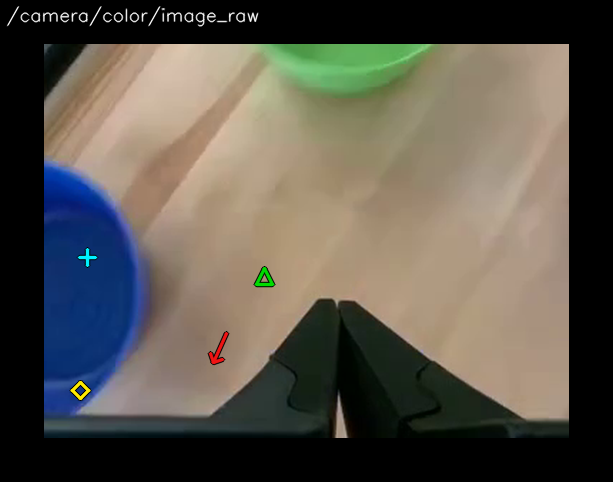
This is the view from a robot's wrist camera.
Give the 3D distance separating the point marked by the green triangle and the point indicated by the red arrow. Approx. 0.050 meters.
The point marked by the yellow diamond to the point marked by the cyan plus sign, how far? Approx. 0.068 meters.
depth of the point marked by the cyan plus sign Approx. 0.244 meters.
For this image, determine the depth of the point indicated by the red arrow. Approx. 0.231 meters.
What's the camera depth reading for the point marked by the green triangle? Approx. 0.238 meters.
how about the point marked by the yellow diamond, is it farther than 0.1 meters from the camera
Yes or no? Yes.
